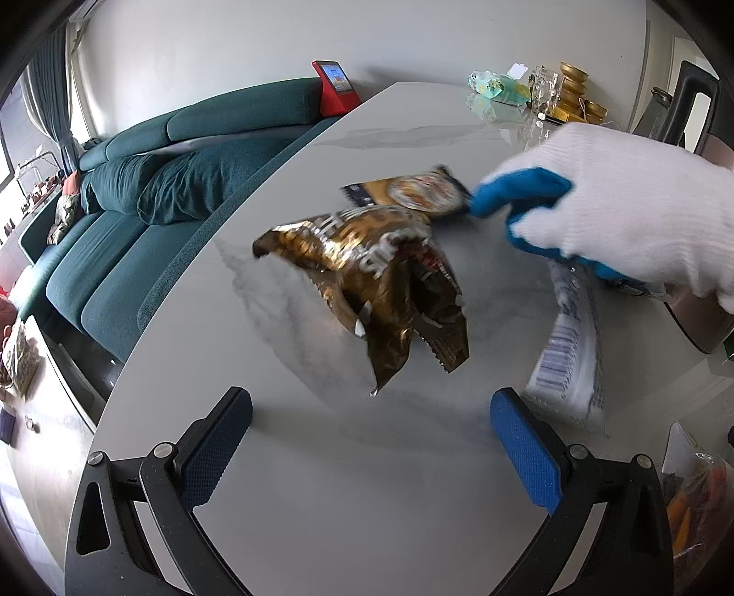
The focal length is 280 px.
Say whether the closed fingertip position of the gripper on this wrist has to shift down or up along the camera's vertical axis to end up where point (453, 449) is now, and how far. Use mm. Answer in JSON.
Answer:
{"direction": "down", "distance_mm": 23}

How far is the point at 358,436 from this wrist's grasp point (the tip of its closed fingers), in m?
0.031

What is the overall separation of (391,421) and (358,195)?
14.0 centimetres

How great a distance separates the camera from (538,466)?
6.4cm

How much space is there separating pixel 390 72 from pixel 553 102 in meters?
0.548

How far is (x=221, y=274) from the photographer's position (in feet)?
0.520

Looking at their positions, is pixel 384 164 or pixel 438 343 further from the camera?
pixel 384 164

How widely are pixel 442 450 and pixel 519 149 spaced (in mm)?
379

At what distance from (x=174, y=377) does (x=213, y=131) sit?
1.070m

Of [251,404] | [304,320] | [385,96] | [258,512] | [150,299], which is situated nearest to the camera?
[258,512]

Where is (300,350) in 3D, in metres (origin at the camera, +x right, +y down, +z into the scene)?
(-0.032, 0.020, 0.129)

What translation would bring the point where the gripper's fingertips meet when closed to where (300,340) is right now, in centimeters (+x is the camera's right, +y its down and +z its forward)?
(-3.2, -1.9, 0.1)

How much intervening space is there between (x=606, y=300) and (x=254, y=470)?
23.0 centimetres

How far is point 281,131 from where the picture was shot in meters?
0.747

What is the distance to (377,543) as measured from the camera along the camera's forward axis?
0.079 m

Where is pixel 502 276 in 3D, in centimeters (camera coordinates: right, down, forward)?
(8.1, -1.9, 15.7)

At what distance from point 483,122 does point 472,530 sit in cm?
51.0

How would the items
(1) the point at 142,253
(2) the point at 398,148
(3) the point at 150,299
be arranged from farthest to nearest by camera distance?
(1) the point at 142,253 → (3) the point at 150,299 → (2) the point at 398,148

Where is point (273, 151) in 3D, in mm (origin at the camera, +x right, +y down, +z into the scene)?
(-285, -470, 710)

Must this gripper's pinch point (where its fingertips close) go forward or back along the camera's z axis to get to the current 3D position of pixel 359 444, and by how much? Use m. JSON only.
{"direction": "back", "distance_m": 0.027}

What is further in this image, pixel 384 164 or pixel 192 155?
pixel 192 155

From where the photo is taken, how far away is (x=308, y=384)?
0.119m

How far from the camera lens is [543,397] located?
10.9 centimetres

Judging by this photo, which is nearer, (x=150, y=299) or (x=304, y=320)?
(x=304, y=320)

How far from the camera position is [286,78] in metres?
0.798

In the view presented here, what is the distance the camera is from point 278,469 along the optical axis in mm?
96

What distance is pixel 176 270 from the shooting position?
1.096 ft
